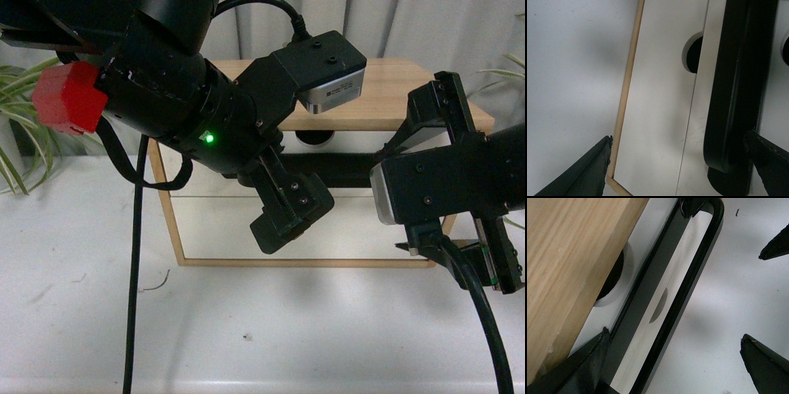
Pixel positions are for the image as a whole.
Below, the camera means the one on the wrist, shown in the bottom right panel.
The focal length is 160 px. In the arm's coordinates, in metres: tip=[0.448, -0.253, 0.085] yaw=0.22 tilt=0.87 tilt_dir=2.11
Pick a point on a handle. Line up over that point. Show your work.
Handle: at (691, 287)
Spot straight below the gripper: (673, 333)
Error right in the image ≈ 0.012 m
Error up in the image ≈ 0.030 m
Image right, in the arm's axes = (cos(yaw), sin(yaw)) = (cos(0.22), sin(0.22)) = (0.976, 0.218)
Image up, in the arm's axes = (-sin(yaw), cos(yaw)) = (-0.218, 0.976)
Move = error right · image right + error up · image up = 0.012 · (0.976, 0.218) + 0.030 · (-0.218, 0.976) = (0.005, 0.032) m
Target = tip + move = (0.448, -0.253) + (0.005, 0.032) = (0.453, -0.221) m
Length of the move = √(0.005² + 0.032²) = 0.032 m
Lined up before the move (within 0.02 m)? 0.032 ≥ 0.02, so no
